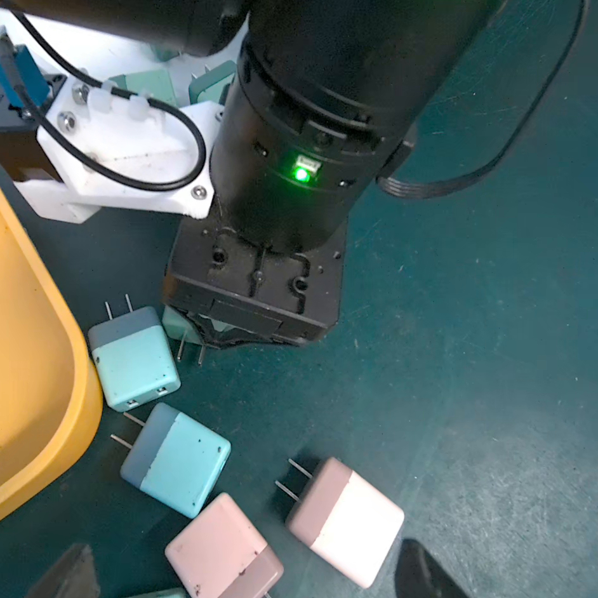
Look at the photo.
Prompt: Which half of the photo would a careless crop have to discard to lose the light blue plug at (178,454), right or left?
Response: Left.

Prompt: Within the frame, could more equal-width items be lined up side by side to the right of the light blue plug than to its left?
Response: Yes.

